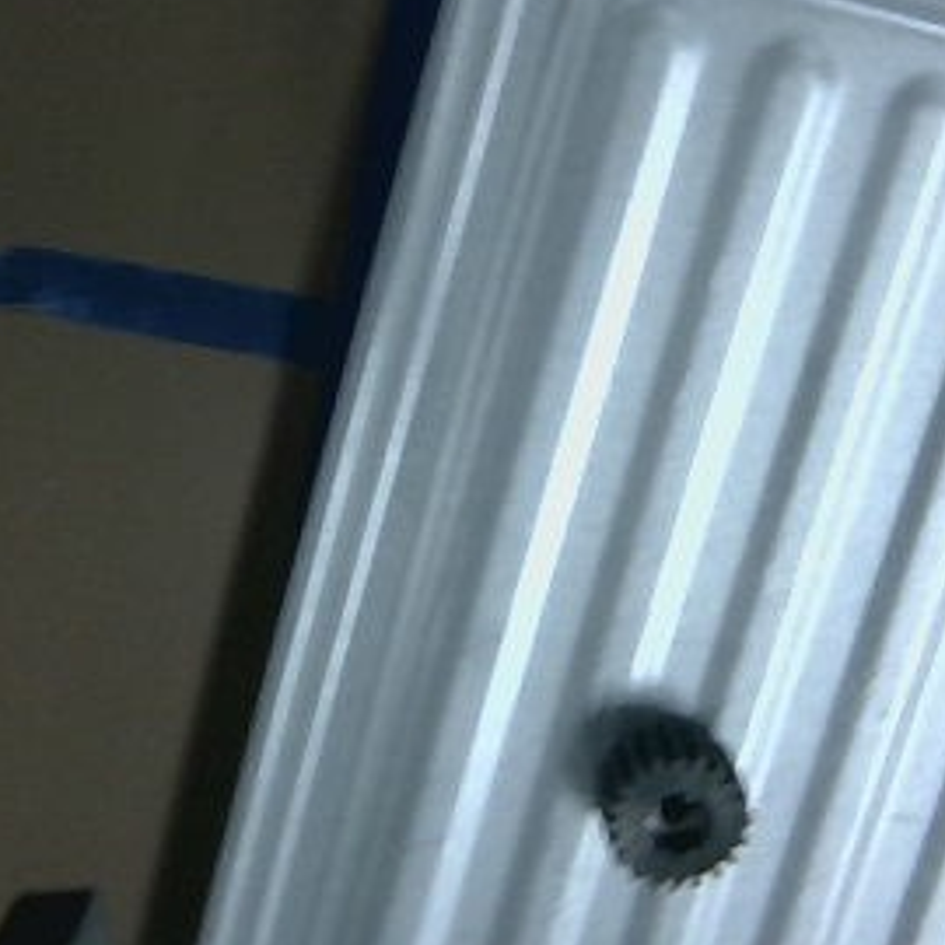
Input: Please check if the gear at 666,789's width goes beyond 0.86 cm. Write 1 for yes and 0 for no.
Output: 1
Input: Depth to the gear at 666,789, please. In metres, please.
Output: Maybe 0.233 m.
